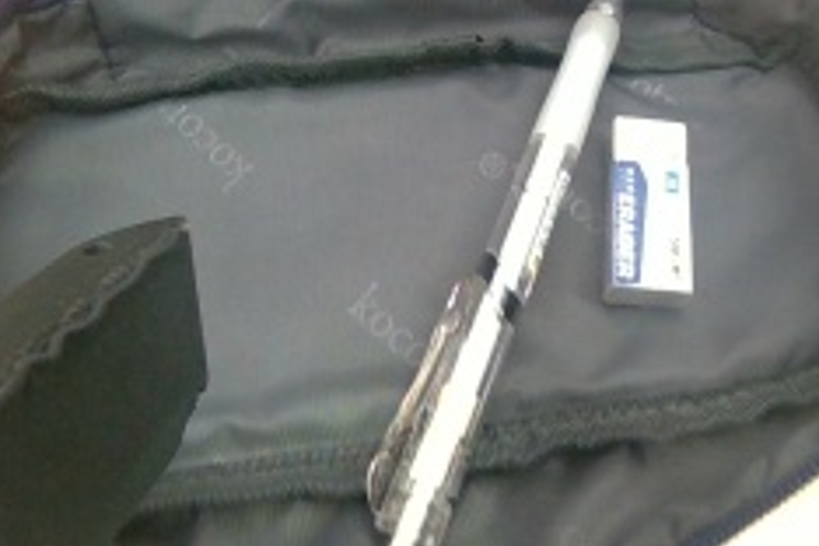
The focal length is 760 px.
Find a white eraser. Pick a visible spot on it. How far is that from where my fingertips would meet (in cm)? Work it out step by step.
Where the fingertips would meet: at (566, 239), depth ~ 11.2 cm
White eraser: at (649, 211), depth ~ 16.6 cm
Forward = object depth - fingertip depth = 16.6 - 11.2 = 5.4 cm
Right of the fingertips ~ 2.2 cm
Down from the fingertips ~ -0.3 cm
Distance = sqrt(forward**2 + right**2 + down**2) = sqrt(5.4**2 + 2.2**2 + (-0.3)**2) = 5.8 cm
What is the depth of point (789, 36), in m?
0.198
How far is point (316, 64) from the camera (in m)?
0.185
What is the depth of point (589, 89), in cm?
17.6
